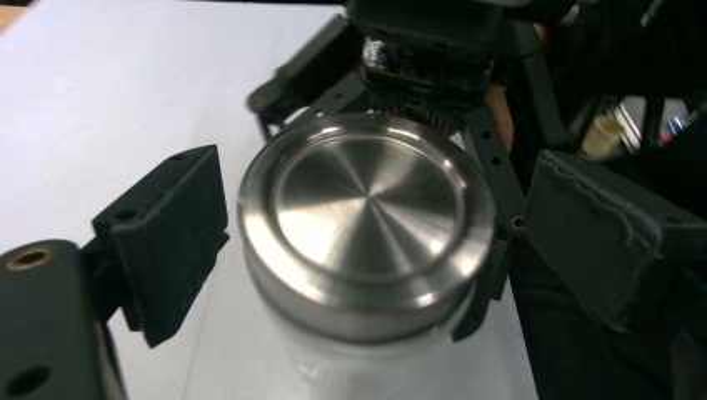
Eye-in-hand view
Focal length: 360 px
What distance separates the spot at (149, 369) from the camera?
Maybe 8.2 in.
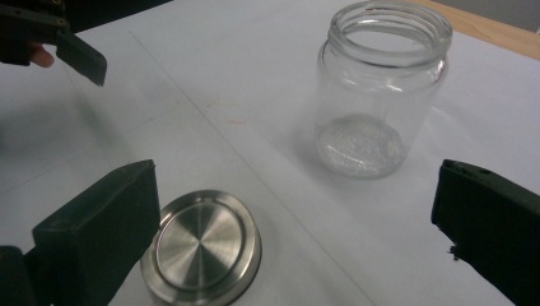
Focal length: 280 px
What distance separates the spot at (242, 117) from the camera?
Maybe 10.3 in.
